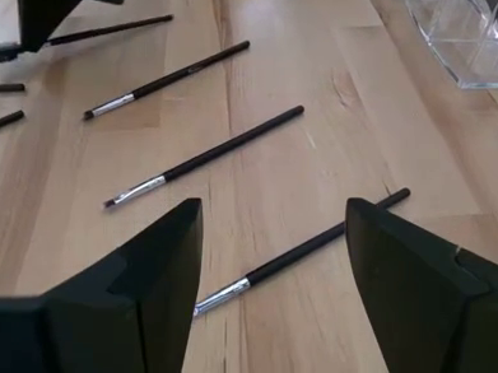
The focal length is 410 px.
I need to know whether the silver ferrule seen at (240, 285) is less than 5 cm from the hand's fingertips. Return a boolean.
Answer:
False
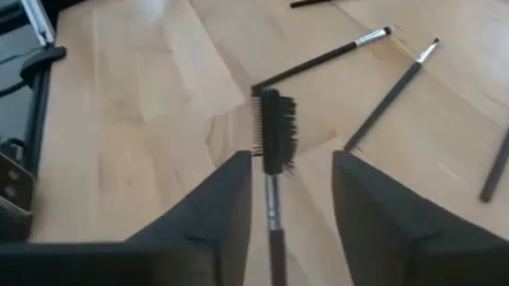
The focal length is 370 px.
I need to know whether the silver ferrule seen at (380, 32) is less than 10 cm from the hand's fingertips. Return a boolean.
Answer:
False
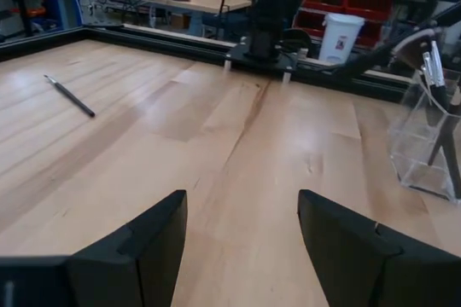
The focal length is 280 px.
I need to know whether the organizer seen at (417, 129) is less than 54 cm from the hand's fingertips. Return a boolean.
Answer:
True
